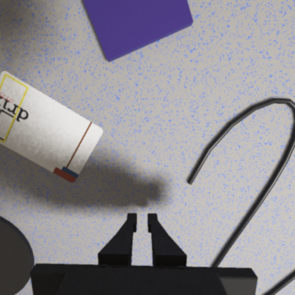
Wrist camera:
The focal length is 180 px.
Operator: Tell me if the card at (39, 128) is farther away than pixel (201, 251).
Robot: no
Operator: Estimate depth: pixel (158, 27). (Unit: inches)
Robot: about 5in
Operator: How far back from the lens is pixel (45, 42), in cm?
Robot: about 13cm
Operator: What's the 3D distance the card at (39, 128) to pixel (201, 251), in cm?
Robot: about 18cm
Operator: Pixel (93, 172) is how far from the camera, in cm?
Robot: about 15cm
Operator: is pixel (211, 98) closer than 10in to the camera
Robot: yes
